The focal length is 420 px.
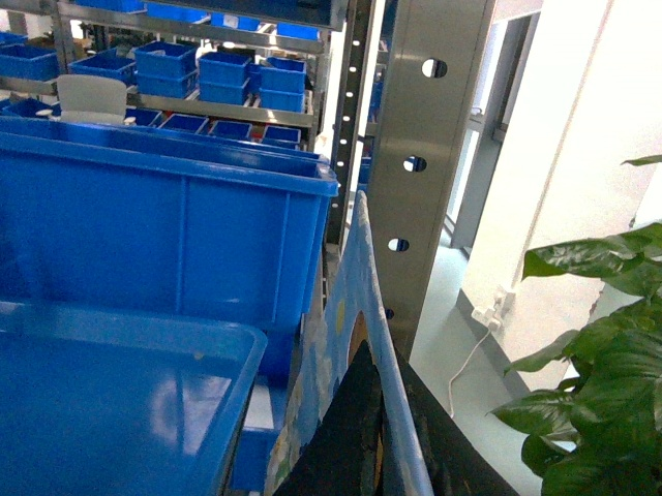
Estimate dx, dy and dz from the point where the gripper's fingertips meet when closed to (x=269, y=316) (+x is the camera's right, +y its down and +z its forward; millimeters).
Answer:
(-81, 38, 331)

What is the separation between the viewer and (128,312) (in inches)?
16.03

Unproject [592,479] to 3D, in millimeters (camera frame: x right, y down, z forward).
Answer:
(543, 475, 889)

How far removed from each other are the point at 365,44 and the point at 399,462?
2.804 feet

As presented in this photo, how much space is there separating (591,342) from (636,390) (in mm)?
139

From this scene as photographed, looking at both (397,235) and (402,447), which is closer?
(402,447)

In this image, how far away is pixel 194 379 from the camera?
37.0 cm

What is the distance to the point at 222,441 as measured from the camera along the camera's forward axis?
28.3 centimetres

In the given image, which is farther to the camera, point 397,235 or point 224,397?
point 224,397

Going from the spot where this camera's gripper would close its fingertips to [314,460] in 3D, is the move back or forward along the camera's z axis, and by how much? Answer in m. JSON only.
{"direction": "back", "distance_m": 0.038}

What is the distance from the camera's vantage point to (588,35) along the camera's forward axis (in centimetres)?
128.5

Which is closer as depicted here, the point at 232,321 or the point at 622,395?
the point at 232,321

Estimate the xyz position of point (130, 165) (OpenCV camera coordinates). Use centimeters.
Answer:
(-18.7, -8.4, 37.2)

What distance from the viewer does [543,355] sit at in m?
1.028

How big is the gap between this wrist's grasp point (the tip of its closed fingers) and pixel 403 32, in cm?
18.4

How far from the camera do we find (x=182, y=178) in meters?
0.381

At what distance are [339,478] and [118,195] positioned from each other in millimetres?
395

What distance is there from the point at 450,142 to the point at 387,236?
2.58 inches

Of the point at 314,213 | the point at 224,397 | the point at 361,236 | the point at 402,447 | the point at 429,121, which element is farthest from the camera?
the point at 314,213

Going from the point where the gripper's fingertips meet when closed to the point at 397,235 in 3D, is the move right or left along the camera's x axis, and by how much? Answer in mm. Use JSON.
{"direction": "right", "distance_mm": 27}

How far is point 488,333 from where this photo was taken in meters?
1.803

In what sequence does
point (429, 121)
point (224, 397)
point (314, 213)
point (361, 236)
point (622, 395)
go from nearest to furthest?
point (361, 236) → point (429, 121) → point (224, 397) → point (314, 213) → point (622, 395)

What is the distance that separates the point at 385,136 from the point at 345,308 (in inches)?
5.05

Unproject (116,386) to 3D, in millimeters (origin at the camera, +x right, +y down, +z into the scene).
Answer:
(-188, 109, 350)

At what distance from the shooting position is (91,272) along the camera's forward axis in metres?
0.408

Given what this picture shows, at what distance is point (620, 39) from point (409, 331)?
4.406 ft

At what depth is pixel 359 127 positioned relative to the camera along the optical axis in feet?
2.812
